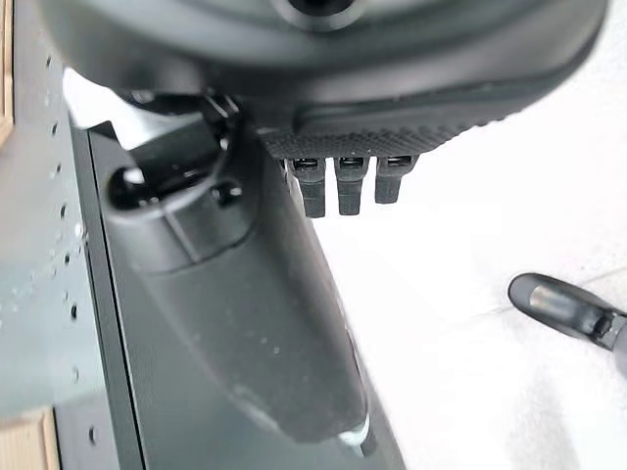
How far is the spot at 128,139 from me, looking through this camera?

0.052 m

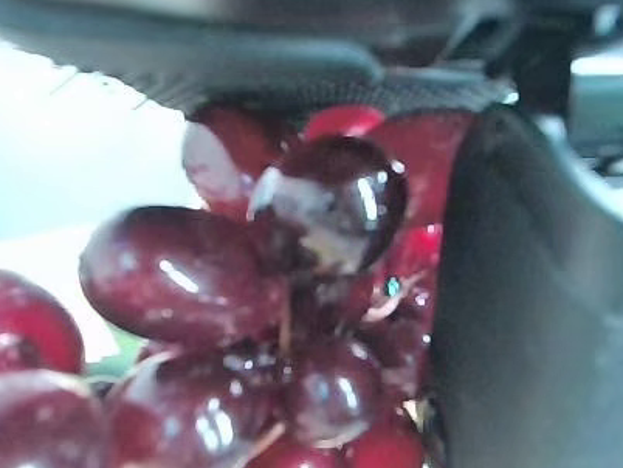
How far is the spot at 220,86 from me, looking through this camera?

0.064 m

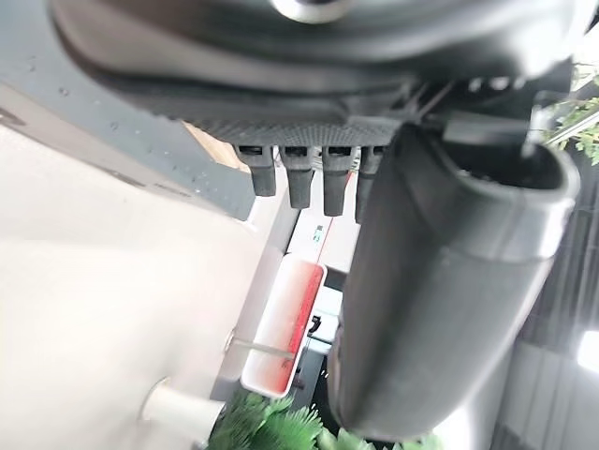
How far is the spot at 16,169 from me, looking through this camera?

0.685 m

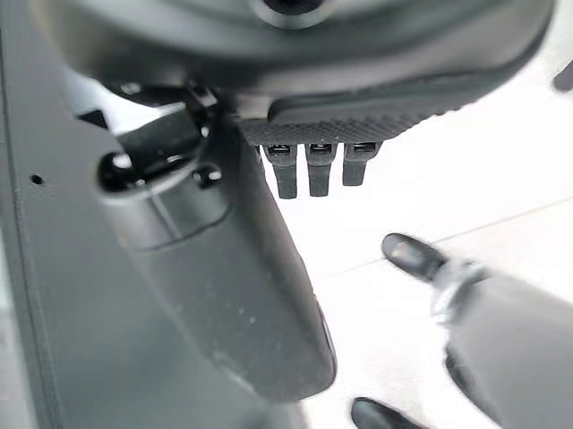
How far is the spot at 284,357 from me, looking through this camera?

0.084 m

